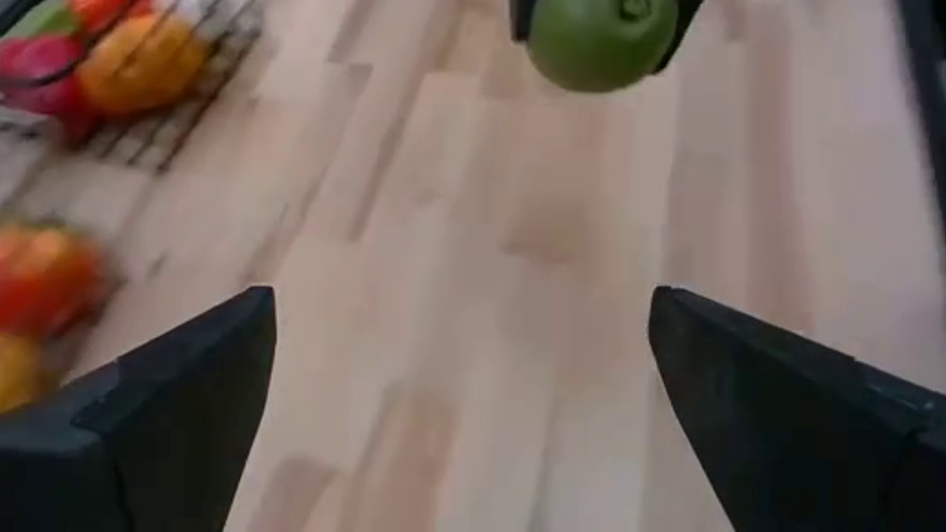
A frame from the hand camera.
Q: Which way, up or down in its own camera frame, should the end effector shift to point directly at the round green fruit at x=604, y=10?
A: up
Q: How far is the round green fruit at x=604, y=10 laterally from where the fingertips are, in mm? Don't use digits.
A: forty-seven millimetres to the right
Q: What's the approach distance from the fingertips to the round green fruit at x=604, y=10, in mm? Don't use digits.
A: eighty-nine millimetres
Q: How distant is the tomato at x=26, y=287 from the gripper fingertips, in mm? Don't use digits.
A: three hundred six millimetres
